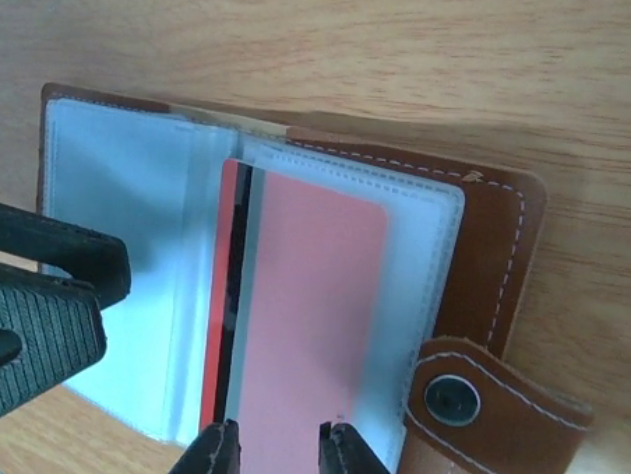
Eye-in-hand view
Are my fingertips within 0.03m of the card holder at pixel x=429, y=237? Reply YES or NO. NO
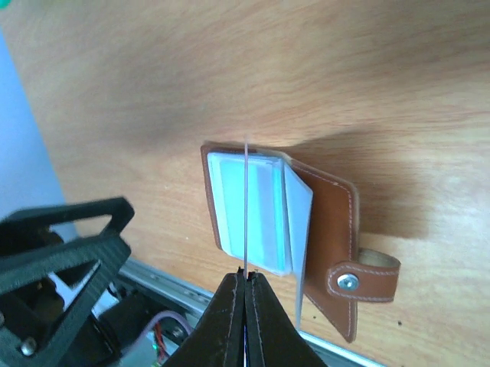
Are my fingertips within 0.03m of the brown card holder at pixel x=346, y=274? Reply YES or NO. NO
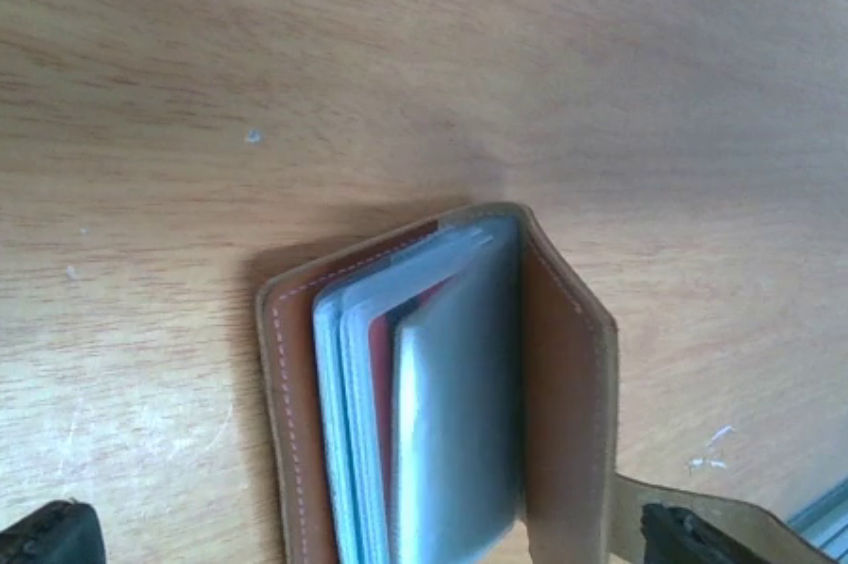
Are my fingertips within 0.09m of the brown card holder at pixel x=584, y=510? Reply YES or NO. YES
